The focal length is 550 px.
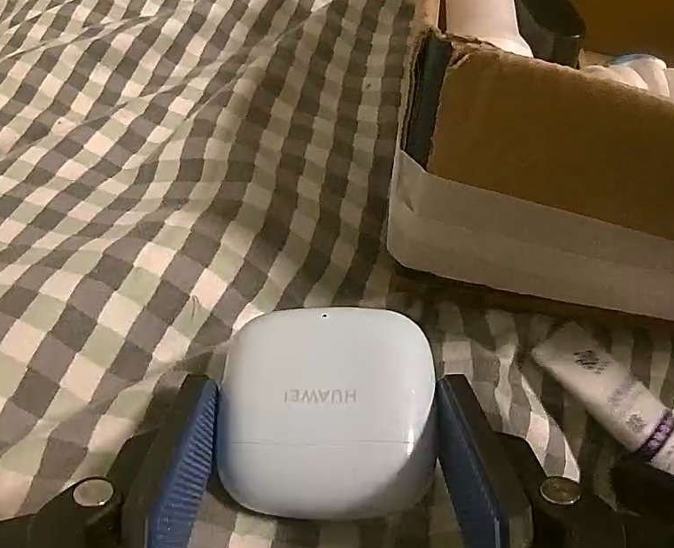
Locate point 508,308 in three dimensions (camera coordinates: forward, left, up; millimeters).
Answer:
(194, -63, -13)

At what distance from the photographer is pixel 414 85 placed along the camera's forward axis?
0.412 ft

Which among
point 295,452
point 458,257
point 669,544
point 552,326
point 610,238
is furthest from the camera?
point 552,326

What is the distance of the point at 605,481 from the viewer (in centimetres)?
16.2

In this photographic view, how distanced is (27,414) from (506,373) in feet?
0.48

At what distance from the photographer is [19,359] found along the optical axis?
122 millimetres

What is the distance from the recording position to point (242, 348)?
122 millimetres

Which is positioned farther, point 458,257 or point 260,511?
point 458,257

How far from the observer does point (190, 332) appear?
0.500 feet

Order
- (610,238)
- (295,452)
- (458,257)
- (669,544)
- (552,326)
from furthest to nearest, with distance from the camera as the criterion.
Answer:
(552,326) > (458,257) > (610,238) > (295,452) > (669,544)

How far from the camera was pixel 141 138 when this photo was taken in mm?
211

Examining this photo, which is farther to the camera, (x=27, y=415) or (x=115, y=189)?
(x=115, y=189)

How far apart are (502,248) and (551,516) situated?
0.10 metres

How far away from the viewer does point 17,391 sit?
11.8 cm

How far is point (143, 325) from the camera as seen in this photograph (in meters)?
0.14

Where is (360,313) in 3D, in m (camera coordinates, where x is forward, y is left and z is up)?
(0.125, -0.005, -0.009)

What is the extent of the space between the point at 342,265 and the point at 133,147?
0.322ft

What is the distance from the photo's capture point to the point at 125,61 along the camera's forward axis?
243 millimetres

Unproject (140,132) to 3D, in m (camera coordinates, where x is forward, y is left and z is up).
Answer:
(0.214, 0.082, 0.059)

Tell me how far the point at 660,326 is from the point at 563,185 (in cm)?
9.3

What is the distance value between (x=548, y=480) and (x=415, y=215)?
0.308 ft

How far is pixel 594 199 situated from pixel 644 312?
66mm
